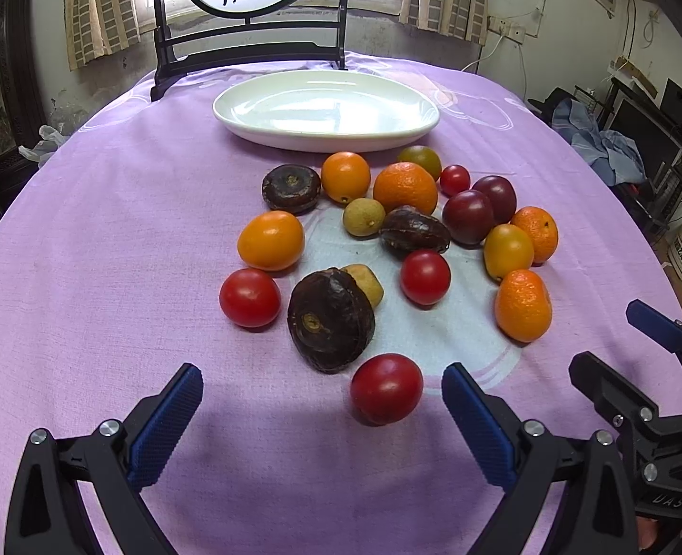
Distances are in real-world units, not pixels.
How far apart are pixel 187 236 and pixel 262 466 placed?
0.506ft

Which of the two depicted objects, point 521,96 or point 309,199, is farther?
point 521,96

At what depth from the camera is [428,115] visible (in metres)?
0.29

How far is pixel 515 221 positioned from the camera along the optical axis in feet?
0.63

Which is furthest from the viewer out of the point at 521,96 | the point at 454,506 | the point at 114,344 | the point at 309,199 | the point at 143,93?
the point at 521,96

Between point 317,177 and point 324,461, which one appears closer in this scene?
point 324,461

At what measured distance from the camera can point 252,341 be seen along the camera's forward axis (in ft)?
0.47

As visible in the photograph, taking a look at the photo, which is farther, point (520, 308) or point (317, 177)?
point (317, 177)

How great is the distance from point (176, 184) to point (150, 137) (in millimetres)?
132

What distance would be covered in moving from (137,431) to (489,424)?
10.3 cm

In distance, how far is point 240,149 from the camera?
25.2 cm

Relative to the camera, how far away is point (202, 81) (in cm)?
41.2

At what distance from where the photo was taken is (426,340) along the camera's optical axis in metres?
0.15

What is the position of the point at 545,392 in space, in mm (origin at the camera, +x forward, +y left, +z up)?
(135, -124, -67)

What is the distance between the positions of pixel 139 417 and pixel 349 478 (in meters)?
0.09

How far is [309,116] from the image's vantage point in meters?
0.30

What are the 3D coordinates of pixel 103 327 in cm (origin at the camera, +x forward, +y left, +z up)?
(13.4, 14.5, -3.0)

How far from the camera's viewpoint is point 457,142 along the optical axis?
0.31 meters

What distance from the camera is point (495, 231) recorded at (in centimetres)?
17.8

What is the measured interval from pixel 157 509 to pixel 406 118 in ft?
1.36

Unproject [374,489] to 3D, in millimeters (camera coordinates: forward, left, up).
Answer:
(105, -17, -94)

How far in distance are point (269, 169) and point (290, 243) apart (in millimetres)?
110

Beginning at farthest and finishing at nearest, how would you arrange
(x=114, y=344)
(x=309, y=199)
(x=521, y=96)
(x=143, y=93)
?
(x=521, y=96)
(x=143, y=93)
(x=309, y=199)
(x=114, y=344)
